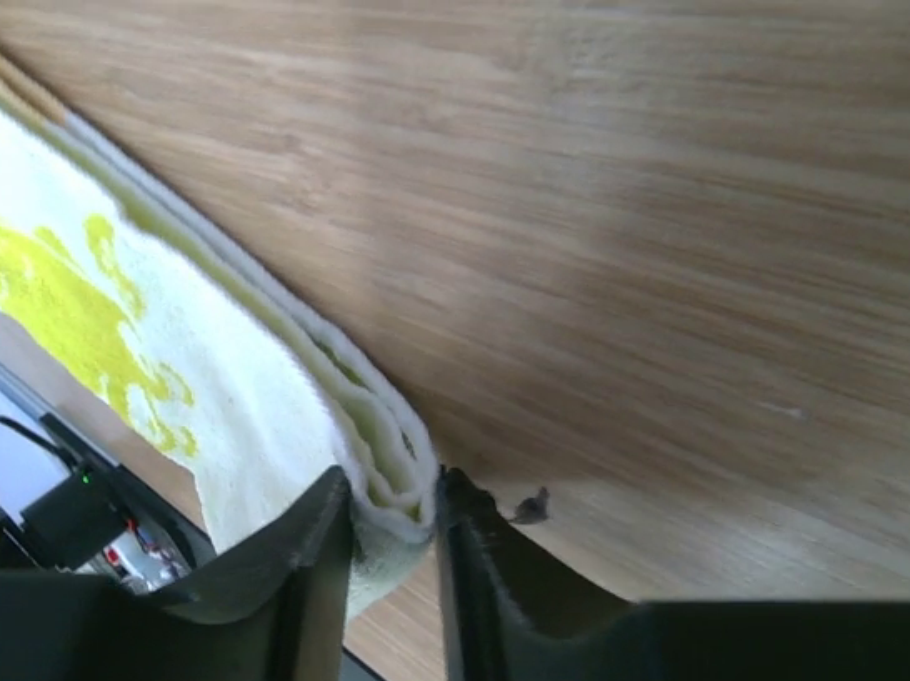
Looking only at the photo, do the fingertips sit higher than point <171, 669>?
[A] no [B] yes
B
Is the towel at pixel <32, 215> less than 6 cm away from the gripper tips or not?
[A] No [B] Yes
A
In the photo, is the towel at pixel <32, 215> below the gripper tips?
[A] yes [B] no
B
